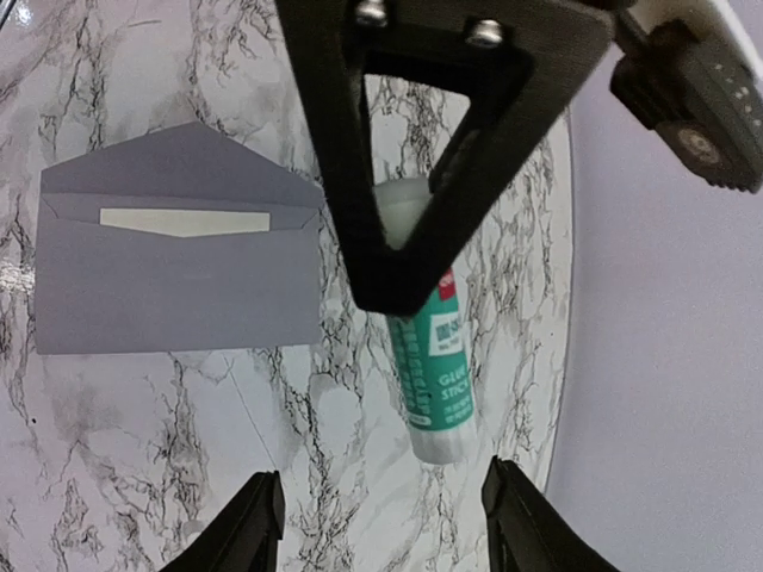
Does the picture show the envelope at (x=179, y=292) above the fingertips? Yes
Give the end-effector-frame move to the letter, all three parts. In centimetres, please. Left by 13.5 centimetres; up by 0.7 centimetres; forward by 20.7 centimetres
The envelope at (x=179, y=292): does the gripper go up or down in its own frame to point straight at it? Down
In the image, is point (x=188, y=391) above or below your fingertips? Above
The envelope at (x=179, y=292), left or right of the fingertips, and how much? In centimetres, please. Left by 13.7 centimetres
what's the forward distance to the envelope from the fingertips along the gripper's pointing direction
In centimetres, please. 18.2 centimetres
